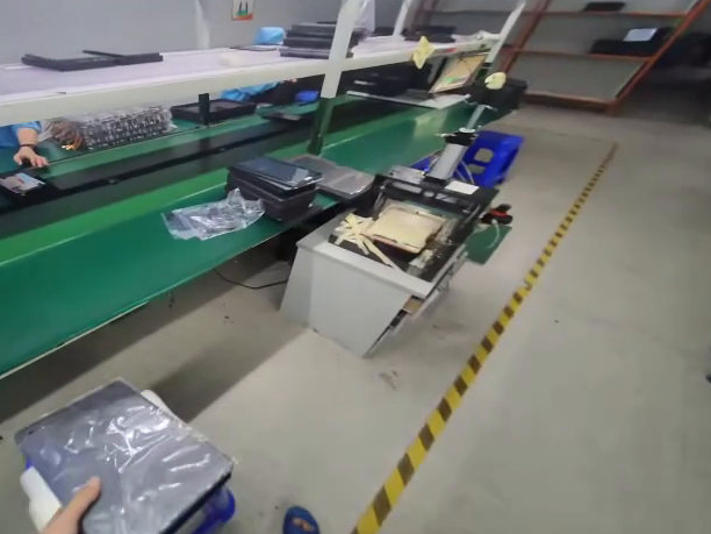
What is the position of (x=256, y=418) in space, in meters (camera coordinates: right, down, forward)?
(-0.327, 0.666, 1.273)

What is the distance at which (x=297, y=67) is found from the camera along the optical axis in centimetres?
114.6

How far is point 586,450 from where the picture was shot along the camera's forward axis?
1.691 metres

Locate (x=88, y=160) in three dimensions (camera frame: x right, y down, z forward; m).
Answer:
(-1.010, -0.550, 1.152)

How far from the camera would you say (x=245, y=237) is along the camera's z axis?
3.294ft

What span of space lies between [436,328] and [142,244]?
144.6cm

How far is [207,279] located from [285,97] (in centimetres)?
173.0

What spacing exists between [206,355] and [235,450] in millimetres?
389

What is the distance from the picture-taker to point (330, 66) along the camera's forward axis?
4.091 feet

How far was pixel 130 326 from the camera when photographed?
116.2cm

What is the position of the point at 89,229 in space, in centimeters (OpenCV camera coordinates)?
(-68.1, -11.9, 80.4)

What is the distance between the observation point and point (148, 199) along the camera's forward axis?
38.83 inches

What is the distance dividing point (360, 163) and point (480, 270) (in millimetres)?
1062

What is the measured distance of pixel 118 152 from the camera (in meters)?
1.274

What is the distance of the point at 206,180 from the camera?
113.1 cm

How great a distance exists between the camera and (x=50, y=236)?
76.4 centimetres

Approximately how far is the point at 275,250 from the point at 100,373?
1.072 m

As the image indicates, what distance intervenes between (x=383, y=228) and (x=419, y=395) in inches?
34.23
